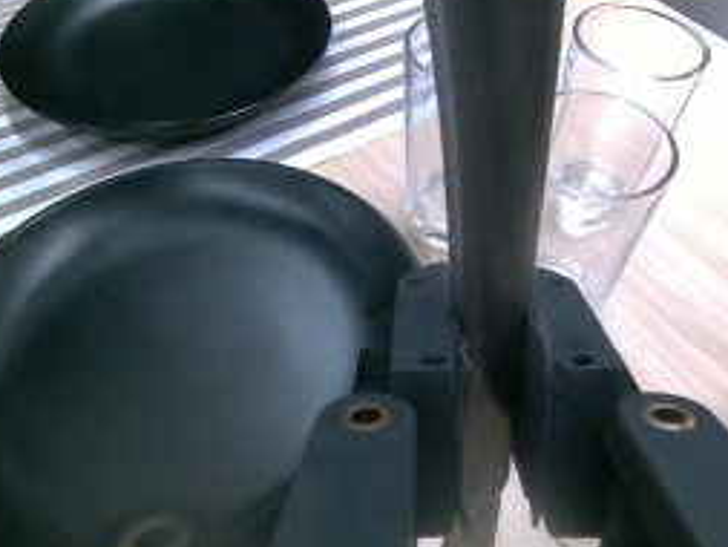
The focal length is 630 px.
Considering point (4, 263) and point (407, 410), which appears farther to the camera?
point (4, 263)

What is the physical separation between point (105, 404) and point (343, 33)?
32.0cm

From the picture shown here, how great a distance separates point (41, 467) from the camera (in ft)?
0.837

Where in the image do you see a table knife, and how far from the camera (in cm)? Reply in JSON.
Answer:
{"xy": [490, 107], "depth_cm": 6.7}

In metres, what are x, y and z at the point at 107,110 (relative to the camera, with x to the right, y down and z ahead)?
(-0.156, -0.100, 0.402)

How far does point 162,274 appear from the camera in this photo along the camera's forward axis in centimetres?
31.5

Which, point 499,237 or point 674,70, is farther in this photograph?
point 674,70

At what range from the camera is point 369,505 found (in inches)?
2.21

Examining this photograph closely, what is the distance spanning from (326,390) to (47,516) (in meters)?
0.111

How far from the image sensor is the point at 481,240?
0.078 metres

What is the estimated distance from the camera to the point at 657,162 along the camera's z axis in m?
0.232

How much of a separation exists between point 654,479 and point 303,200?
0.909 feet

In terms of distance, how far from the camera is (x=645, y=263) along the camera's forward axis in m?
0.329

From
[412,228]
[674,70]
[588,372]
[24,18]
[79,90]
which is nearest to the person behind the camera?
[588,372]

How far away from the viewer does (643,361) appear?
0.958 feet

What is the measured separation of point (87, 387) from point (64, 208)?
0.304ft

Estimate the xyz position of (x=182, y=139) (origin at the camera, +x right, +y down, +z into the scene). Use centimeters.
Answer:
(-11.0, -8.3, 40.0)

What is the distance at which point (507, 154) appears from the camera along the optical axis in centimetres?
7.0
